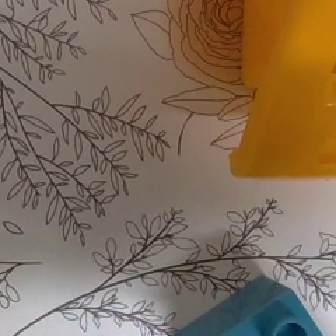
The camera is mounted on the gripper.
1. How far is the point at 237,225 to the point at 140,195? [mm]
Roughly 28 mm
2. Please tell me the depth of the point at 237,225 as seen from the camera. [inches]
Roughly 6 in
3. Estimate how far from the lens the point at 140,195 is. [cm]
Roughly 15 cm
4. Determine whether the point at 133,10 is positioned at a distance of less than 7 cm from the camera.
No
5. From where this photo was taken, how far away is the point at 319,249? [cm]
Roughly 16 cm
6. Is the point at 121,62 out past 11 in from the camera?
No
